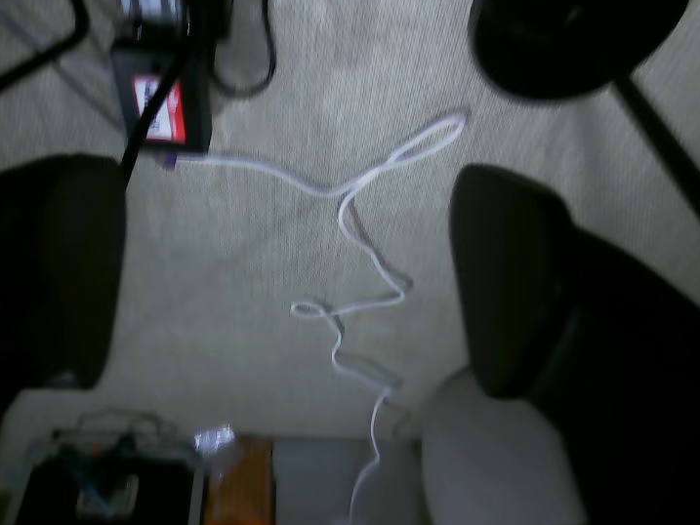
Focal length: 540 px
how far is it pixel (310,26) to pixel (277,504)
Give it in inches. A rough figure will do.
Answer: 47 in.
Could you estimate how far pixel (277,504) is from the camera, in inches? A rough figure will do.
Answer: 54 in.
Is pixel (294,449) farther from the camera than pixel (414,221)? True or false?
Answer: True.
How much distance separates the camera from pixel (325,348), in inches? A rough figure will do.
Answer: 42 in.
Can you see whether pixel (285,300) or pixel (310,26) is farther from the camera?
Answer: Pixel (285,300).
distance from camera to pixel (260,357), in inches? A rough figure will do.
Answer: 43 in.
